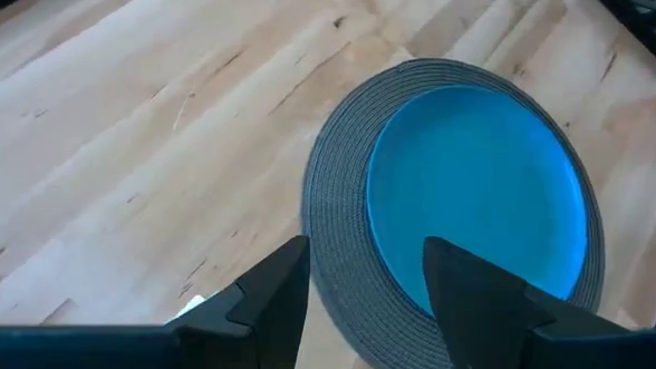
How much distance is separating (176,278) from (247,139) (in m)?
0.143

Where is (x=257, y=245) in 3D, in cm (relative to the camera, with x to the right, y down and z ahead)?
(-6.6, 5.7, 33.7)

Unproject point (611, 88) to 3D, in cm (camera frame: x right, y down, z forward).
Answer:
(41.3, -14.0, 51.7)

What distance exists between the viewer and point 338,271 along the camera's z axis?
0.347 metres

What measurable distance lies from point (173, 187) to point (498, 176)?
0.352 m

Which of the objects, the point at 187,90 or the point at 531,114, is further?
the point at 531,114

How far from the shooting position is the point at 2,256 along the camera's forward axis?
0.284 meters

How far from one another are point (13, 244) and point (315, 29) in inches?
13.68

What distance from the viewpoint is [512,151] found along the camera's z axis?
433mm

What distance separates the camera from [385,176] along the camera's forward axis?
381mm

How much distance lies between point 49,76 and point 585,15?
0.696m

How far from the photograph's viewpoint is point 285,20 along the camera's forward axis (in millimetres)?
403

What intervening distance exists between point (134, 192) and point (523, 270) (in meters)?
0.408

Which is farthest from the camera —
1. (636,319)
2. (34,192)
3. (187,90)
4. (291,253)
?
(636,319)

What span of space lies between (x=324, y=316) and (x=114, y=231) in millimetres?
199

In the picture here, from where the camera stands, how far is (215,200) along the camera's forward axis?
0.337 metres

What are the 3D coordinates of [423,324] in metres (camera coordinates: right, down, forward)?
(0.095, 0.140, 0.354)

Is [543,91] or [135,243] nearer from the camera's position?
[135,243]

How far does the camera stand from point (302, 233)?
350 mm

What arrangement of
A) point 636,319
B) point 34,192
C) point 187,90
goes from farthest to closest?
point 636,319, point 187,90, point 34,192

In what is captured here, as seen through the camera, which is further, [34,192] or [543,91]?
[543,91]

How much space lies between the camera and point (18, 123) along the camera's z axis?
311 mm

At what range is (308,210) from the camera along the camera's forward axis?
356mm
